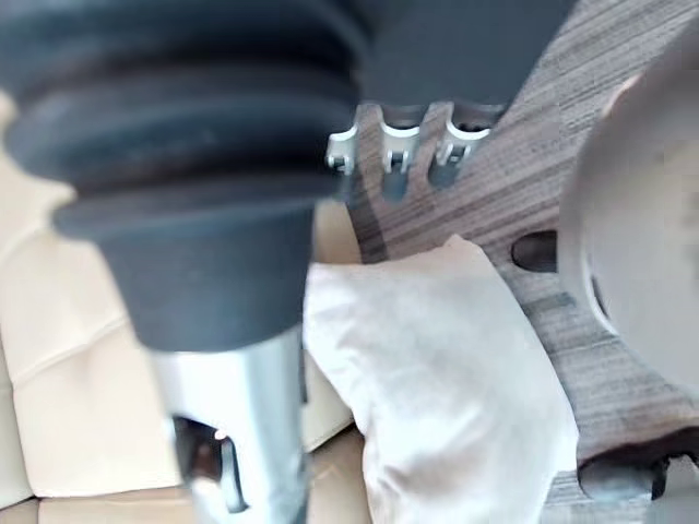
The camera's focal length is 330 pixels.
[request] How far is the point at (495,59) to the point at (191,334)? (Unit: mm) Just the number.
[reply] 88
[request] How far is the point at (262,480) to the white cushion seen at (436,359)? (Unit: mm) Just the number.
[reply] 216
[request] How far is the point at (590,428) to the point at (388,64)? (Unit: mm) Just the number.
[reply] 623
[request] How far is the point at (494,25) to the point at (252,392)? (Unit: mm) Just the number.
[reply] 91
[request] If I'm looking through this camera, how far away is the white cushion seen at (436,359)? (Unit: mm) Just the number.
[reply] 277
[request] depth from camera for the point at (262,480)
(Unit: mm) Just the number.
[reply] 87
